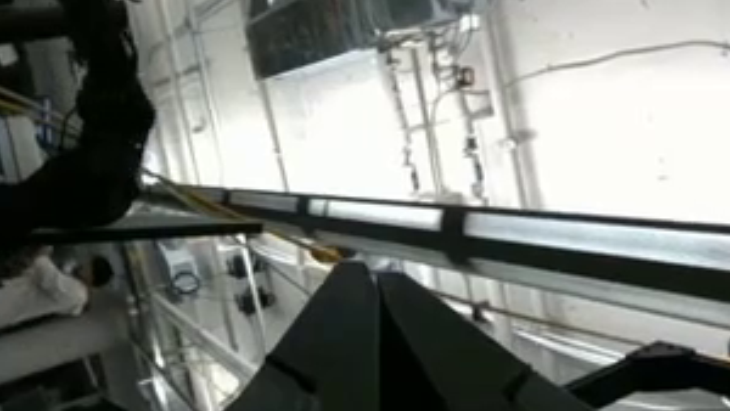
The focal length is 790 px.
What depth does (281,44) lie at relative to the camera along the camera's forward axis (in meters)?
3.737

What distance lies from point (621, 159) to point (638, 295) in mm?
939

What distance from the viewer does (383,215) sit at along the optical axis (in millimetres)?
2745

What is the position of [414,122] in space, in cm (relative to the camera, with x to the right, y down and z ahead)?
(20.6, -35.7, 338.8)

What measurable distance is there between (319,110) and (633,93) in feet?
6.162

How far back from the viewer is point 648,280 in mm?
1680

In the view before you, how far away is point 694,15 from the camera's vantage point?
221.8cm

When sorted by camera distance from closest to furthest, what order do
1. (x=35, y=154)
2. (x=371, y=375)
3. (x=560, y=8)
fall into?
(x=371, y=375) → (x=35, y=154) → (x=560, y=8)

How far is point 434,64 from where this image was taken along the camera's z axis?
320.2cm

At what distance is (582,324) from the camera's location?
276.3 cm

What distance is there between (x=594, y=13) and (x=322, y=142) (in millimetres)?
1859

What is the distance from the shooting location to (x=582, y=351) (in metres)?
2.796

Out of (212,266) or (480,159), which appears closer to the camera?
(480,159)

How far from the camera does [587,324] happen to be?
274.2 centimetres

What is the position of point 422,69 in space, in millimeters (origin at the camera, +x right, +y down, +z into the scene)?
(230, -566, 3265)

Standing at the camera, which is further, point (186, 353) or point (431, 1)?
point (186, 353)

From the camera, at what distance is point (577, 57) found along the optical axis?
2618 millimetres

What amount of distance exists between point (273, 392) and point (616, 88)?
2.596 metres

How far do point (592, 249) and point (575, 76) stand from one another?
3.260 feet

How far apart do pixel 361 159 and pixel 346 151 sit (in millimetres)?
132

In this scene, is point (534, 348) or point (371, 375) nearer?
point (371, 375)

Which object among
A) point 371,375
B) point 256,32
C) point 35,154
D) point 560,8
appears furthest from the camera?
point 256,32

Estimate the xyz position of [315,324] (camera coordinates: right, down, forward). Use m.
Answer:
(-0.006, 0.013, 0.085)
